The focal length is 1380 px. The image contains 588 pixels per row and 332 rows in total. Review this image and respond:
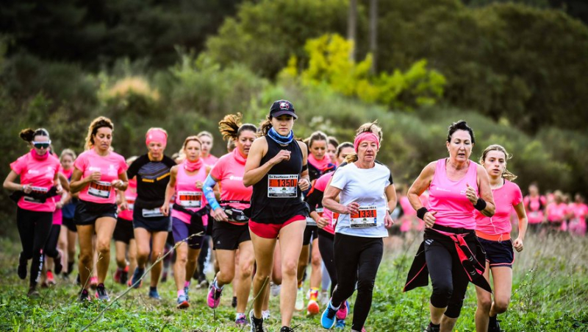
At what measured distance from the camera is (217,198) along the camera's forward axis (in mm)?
20031

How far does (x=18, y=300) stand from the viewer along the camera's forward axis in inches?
637

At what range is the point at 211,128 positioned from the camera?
5059 centimetres

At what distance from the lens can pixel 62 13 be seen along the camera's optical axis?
211ft

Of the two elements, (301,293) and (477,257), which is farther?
(301,293)

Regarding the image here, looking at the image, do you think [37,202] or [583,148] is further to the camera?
[583,148]

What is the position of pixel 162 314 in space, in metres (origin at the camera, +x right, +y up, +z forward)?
(-1.65, -1.87, 17.37)

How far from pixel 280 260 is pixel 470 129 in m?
4.51

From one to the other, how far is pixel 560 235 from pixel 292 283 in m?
12.1

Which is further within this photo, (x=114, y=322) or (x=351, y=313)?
(x=351, y=313)

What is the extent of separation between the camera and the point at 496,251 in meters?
15.0

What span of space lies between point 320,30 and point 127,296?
59.0 m

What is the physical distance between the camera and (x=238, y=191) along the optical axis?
16875 mm

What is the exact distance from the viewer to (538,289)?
17.4 metres

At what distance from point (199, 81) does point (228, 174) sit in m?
39.1

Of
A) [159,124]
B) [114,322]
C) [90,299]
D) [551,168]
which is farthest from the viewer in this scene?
[551,168]

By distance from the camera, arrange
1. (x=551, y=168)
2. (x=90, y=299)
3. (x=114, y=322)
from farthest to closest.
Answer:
(x=551, y=168) > (x=90, y=299) > (x=114, y=322)

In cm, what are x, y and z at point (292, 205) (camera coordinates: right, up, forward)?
(-2, -40, 1421)

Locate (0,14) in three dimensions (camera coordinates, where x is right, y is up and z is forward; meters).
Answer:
(-12.57, 6.48, 59.09)

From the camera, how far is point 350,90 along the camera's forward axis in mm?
71750

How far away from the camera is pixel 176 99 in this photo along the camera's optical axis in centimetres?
5412

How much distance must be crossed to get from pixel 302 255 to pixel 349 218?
473cm

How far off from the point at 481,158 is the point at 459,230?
2.34 m
